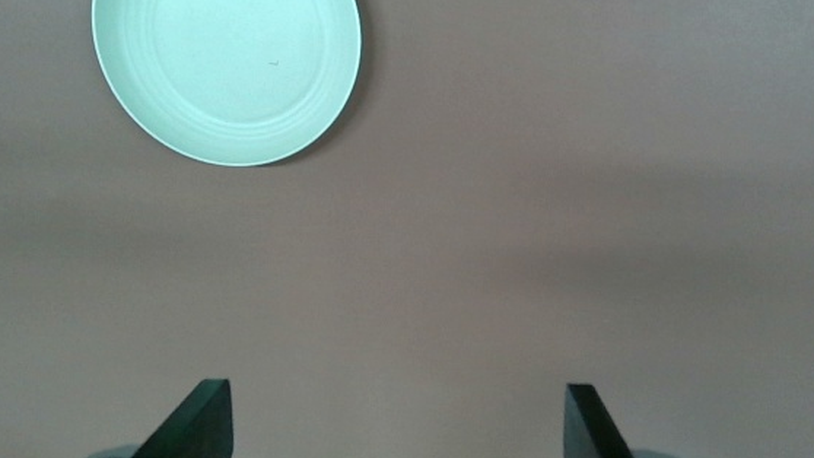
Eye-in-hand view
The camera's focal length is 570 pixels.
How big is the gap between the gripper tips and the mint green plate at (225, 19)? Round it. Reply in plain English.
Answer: Approximately 43 centimetres.
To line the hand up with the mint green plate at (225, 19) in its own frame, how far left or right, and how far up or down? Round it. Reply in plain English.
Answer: Move 18 centimetres left and 17 centimetres up.
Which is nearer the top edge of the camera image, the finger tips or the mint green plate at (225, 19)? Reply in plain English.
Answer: The mint green plate at (225, 19) is closer to the top edge than the finger tips.
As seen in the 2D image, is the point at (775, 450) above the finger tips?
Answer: No.
